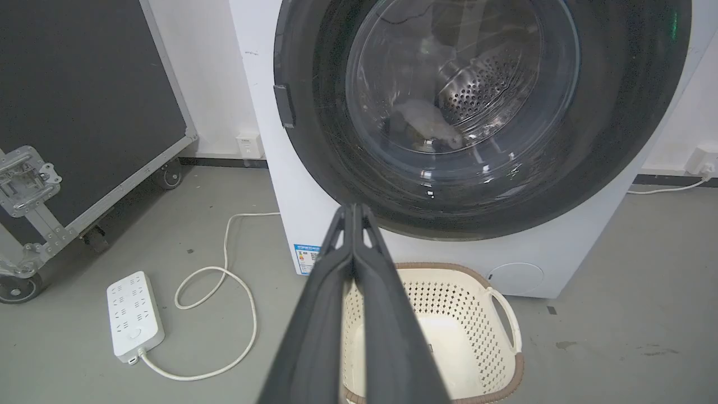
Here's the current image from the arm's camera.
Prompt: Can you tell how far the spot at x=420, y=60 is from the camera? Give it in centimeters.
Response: I'd say 39.3 cm.

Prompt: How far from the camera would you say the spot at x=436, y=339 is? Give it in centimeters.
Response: About 57.0 cm from the camera.

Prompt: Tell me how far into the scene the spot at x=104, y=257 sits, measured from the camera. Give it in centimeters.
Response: Estimated at 83.1 cm.

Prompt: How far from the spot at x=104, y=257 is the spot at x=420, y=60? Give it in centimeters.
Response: Just about 106.2 cm.

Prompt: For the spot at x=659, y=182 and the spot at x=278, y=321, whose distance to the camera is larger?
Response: The spot at x=659, y=182, it's more distant.

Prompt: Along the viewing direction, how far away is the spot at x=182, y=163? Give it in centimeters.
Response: Roughly 127.9 cm.

